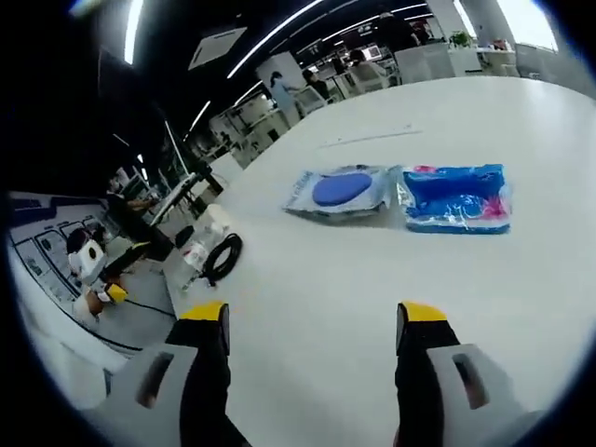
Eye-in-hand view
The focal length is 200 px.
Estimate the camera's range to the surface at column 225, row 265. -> Looking through the camera, the surface at column 225, row 265 is about 32.8 centimetres away.
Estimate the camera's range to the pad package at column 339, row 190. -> Looking through the camera, the pad package at column 339, row 190 is about 30.5 centimetres away.
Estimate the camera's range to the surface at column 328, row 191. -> Looking through the camera, the surface at column 328, row 191 is about 32.2 centimetres away.
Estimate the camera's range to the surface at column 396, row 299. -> Looking through the camera, the surface at column 396, row 299 is about 15.9 centimetres away.
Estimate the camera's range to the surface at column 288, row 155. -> Looking through the camera, the surface at column 288, row 155 is about 64.6 centimetres away.
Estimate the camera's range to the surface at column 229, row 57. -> Looking through the camera, the surface at column 229, row 57 is about 302.0 centimetres away.
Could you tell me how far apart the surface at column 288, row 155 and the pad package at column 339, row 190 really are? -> A straight line from the surface at column 288, row 155 to the pad package at column 339, row 190 would be 39.7 centimetres long.
